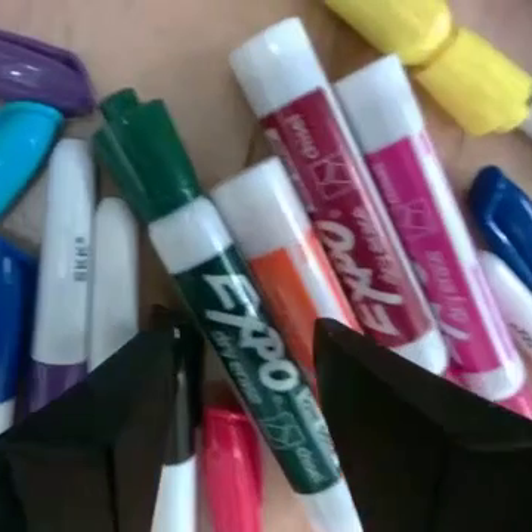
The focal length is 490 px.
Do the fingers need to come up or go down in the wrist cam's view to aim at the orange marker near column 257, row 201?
Up
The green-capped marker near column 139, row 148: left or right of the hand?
Left
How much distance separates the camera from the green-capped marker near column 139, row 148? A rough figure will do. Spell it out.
Four inches
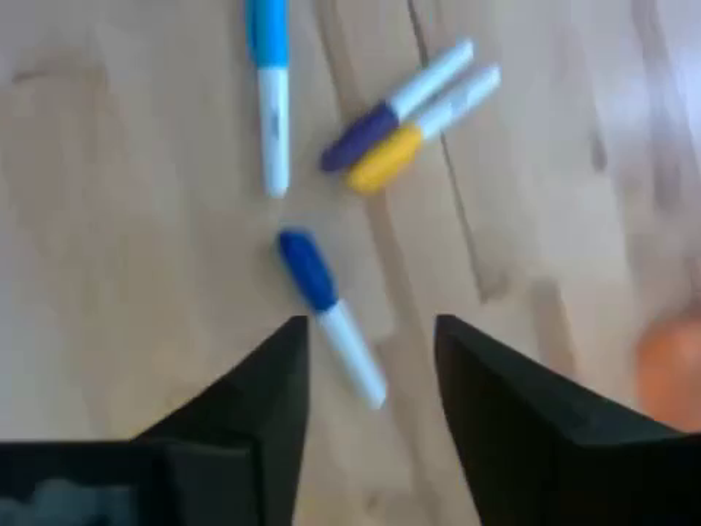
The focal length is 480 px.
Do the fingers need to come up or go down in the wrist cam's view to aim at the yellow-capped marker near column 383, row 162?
Up
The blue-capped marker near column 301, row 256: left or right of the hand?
Left
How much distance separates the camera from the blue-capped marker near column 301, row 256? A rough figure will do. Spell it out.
Eight inches
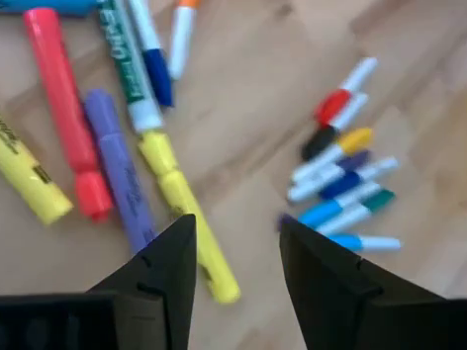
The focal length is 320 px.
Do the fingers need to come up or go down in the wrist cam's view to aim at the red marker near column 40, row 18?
Up
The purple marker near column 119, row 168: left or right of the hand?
Left
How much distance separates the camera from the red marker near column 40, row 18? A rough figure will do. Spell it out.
Seven inches
